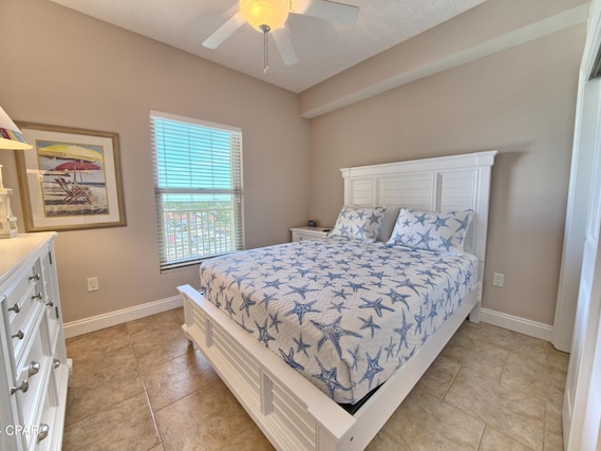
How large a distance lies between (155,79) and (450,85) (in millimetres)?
2967

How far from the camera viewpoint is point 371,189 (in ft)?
10.3

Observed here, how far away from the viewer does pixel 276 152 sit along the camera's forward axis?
3.53 m

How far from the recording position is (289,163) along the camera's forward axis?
147 inches

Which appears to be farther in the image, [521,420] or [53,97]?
[53,97]

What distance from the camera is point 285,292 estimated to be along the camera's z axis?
4.48 ft

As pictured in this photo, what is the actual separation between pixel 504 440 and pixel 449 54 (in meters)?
2.84

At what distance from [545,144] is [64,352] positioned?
12.8 ft

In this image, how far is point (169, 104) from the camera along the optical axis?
102 inches

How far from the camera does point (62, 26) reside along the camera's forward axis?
2055 millimetres

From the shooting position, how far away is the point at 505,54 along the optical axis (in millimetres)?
2168

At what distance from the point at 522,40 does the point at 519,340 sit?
251 cm

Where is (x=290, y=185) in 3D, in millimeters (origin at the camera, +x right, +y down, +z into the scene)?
(-142, -608, 3766)

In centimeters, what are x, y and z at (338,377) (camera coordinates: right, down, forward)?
(15, 59, 97)

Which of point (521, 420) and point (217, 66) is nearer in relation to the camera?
point (521, 420)

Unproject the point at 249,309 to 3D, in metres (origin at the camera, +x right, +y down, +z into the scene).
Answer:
(-0.28, 0.48, 1.40)

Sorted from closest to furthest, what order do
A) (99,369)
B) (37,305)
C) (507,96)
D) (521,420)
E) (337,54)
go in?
1. (37,305)
2. (521,420)
3. (99,369)
4. (507,96)
5. (337,54)

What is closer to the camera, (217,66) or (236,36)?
(236,36)

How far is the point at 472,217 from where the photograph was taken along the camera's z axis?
2.27 metres

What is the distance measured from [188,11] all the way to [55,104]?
1.35 m

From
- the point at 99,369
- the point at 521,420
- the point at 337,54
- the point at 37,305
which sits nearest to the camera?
the point at 37,305

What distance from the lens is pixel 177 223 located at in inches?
110

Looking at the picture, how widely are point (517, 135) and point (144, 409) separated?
11.3 feet
